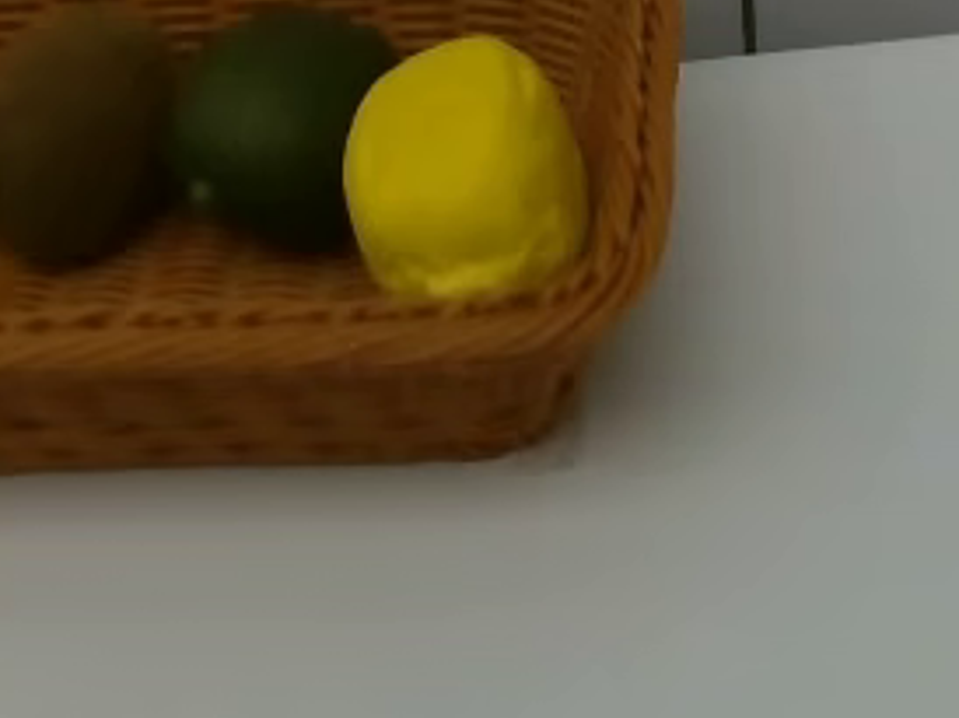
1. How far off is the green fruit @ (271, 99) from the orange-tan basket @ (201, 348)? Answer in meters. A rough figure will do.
Approximately 0.10 meters.
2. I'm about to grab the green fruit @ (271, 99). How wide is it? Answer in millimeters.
Approximately 43 millimeters.
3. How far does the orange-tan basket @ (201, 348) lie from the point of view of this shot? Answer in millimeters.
Approximately 473 millimeters.
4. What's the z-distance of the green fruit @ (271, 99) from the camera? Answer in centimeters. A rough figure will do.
Approximately 54 centimeters.
